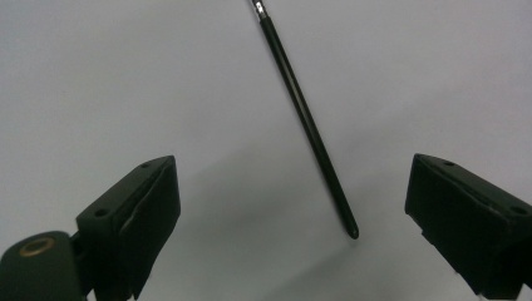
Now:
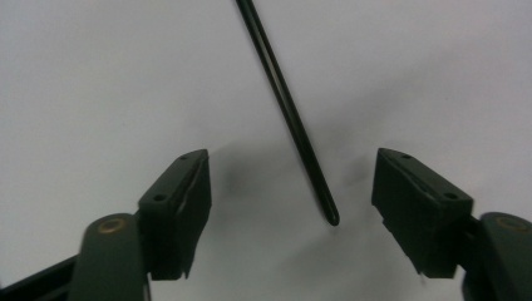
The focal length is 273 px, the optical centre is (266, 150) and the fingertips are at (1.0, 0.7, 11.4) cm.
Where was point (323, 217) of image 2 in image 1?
[342, 229]
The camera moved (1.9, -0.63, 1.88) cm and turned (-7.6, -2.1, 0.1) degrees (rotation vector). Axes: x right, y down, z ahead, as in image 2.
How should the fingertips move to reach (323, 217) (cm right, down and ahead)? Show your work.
Match in image 1: (342, 229)
Lens distortion: small
Without the rotation = (342, 229) rotated by (7.6, 2.1, -0.1) degrees = (351, 191)
Shift in x = 351 - 323 = 28 px
Pixels from centre = 351 - 266 = 85 px
Depth = (focal length * move right - pixels from centre * move ahead) / shift = (273 * 1.9 - 85 * 1.88) / 28 = (518.7 - 159.8) / 28 = 358.9 / 28 = 12.8 cm
Right of the camera = (x - centre x) * depth / focal length = (323 - 266) * 12.8 / 273 = 2.7 cm
Down from the camera = (y - centre y) * depth / focal length = (217 - 150) * 12.8 / 273 = 3.1 cm
Offset = (right, down, depth) - fingertips = (2.7, 3.1, 12.8) - (1.0, 0.7, 11.4) = (1.7, 2.4, 1.4) cm
Between the fingers? no
